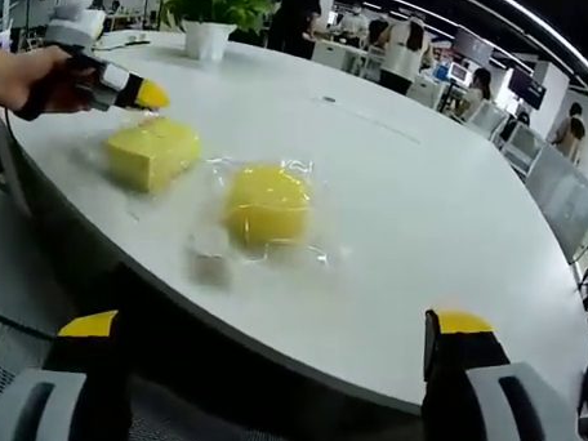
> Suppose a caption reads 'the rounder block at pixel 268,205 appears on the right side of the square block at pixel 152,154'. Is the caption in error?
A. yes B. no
B
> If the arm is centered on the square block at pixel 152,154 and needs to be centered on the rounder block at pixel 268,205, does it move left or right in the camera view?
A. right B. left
A
